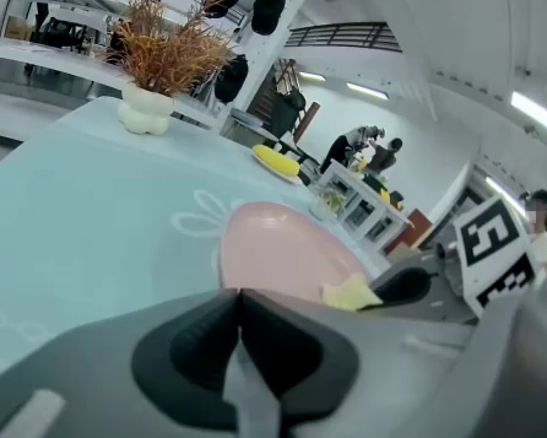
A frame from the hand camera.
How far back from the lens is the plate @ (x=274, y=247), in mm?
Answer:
Approximately 243 millimeters
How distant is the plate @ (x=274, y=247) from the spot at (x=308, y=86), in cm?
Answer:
Approximately 633.9 centimeters
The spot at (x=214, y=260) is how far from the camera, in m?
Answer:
Approximately 0.176 meters
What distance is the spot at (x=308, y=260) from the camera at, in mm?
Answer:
Approximately 269 millimeters
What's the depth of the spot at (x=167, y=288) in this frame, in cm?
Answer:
Approximately 12.5 centimeters
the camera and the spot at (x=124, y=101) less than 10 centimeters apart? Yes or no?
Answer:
No
